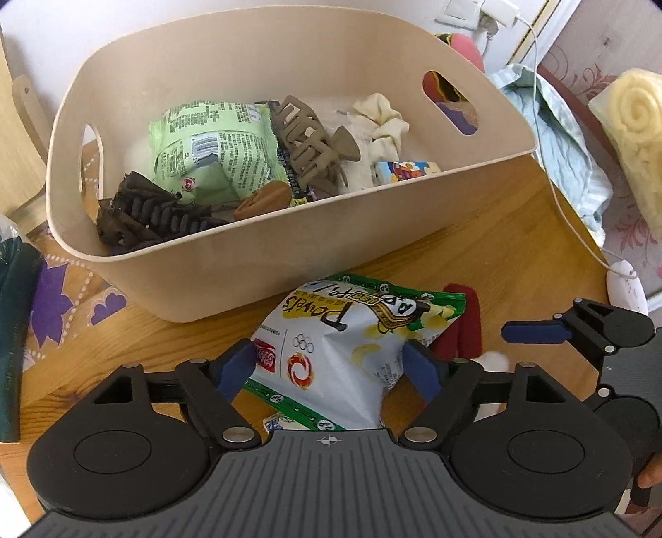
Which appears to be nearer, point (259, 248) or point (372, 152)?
point (259, 248)

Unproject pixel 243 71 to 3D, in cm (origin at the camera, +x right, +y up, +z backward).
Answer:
(-7.5, 16.7, -22.3)

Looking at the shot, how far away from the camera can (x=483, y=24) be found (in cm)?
37.5

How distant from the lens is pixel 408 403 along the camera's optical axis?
0.622 feet

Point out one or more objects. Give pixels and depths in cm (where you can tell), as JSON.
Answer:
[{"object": "dark green bag", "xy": [17, 331]}, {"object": "green packet", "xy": [211, 145], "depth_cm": 16.9}, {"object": "cream scrunchie", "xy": [381, 120], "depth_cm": 26.1}, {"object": "beige bin", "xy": [248, 265], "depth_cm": 12.4}, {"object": "white mouse", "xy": [625, 286]}]

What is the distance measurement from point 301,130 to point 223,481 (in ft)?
0.700

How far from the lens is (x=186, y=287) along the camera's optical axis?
119mm

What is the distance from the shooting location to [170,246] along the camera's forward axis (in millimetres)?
84

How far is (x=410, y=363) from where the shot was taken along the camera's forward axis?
121mm

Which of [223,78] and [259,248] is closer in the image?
[259,248]

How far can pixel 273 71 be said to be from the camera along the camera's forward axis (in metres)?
0.236

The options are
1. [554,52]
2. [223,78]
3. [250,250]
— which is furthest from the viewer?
[554,52]

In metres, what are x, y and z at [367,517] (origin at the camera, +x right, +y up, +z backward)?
(0.006, -0.041, -0.037)

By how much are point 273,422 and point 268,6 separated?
0.294 m

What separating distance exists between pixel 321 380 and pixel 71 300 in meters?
0.195

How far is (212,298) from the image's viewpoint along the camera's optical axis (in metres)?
0.145

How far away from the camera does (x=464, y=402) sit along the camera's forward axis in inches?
2.73

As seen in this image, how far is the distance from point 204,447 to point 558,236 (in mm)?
396
